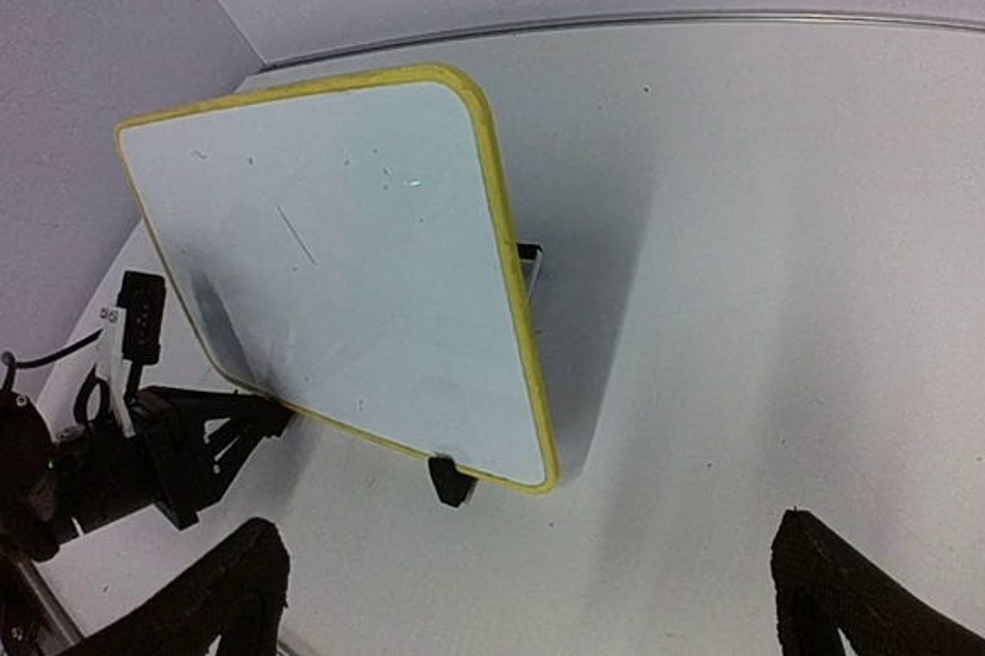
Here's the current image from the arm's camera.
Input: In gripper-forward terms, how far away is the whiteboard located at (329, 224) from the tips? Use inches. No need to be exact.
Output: approximately 7 in
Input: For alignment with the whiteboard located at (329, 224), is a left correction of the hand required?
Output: yes
